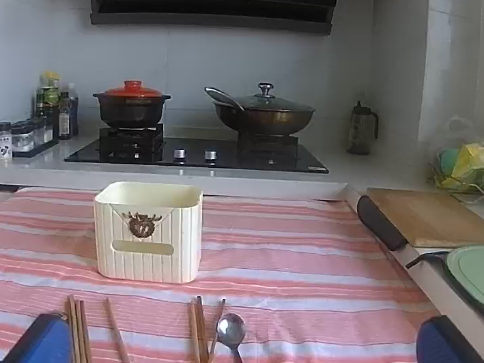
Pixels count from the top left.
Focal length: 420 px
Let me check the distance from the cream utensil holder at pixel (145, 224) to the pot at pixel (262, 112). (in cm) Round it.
67
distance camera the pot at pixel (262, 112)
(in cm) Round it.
118
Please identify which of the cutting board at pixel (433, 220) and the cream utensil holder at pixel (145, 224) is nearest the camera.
cream utensil holder
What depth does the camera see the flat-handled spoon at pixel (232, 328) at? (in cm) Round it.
51
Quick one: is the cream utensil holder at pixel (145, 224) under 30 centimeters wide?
yes
